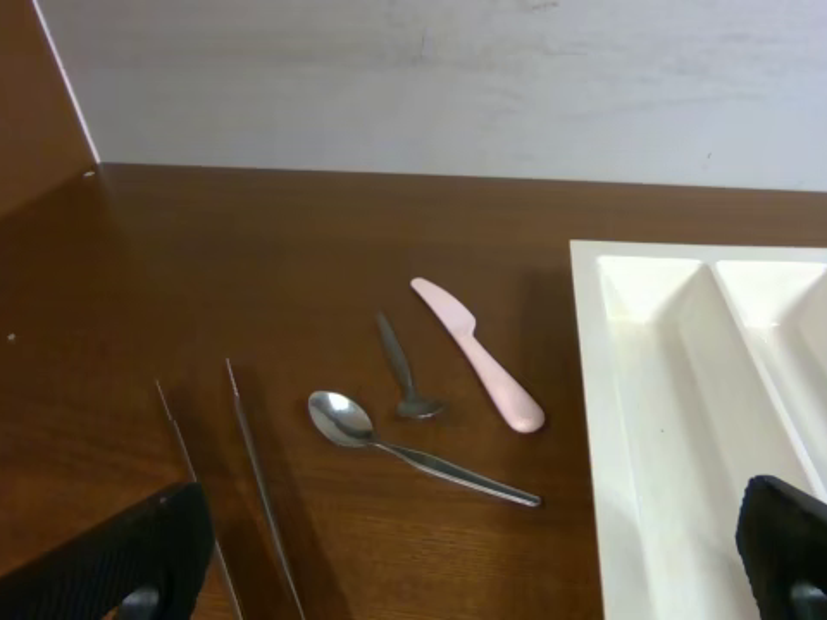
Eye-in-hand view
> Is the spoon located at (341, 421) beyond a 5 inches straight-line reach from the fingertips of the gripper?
yes
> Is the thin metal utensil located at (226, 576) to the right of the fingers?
no
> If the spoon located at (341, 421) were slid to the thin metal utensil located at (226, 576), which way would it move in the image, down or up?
down
